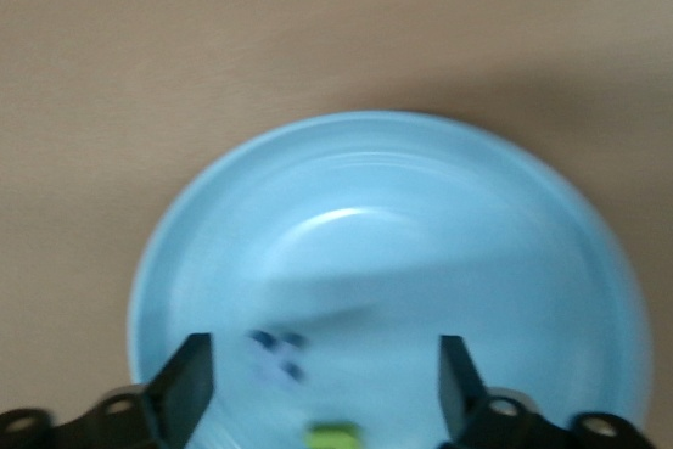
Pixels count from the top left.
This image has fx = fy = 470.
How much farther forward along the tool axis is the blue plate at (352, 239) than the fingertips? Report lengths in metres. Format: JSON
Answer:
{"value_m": 0.037}
